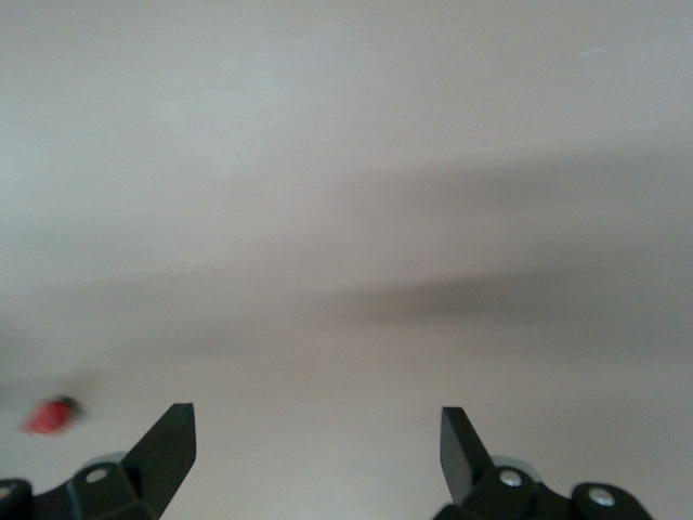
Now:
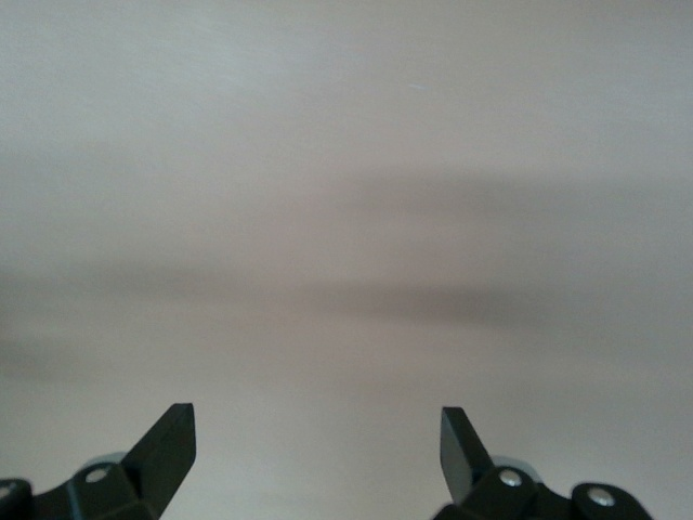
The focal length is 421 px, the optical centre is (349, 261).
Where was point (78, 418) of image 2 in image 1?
[229, 485]
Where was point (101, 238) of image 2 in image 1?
[239, 288]
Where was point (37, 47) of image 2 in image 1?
[160, 95]
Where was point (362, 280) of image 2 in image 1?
[540, 290]
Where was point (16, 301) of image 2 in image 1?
[157, 367]
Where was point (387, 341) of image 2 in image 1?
[576, 358]
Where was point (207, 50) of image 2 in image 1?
[340, 59]
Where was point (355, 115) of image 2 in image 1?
[518, 99]
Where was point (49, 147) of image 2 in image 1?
[178, 199]
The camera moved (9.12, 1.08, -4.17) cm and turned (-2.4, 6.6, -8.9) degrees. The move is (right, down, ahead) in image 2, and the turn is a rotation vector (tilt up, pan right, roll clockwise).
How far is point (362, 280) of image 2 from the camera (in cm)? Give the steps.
In image 1: (540, 290)
Lens distortion: small
Corrected for the turn = (540, 290) rotated by (2.4, -6.6, 8.9) degrees = (479, 296)
Parallax in x = 479 - 362 = 117 px
Pixels from centre = 479 - 349 = 130 px
Depth = (focal length * move right - pixels from centre * move ahead) / parallax = (421 * 9.12 - 130 * (-4.17)) / 117 = (3839.52 - (-542.1)) / 117 = 4381.62 / 117 = 37.4 cm
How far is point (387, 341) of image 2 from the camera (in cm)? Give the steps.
In image 1: (576, 358)
Lens distortion: small
Corrected for the turn = (576, 358) rotated by (2.4, -6.6, 8.9) degrees = (500, 363)
Parallax in x = 500 - 387 = 113 px
Pixels from centre = 500 - 349 = 151 px
Depth = (focal length * move right - pixels from centre * move ahead) / parallax = (421 * 9.12 - 151 * (-4.17)) / 113 = (3839.52 - (-629.67)) / 113 = 4469.19 / 113 = 39.6 cm
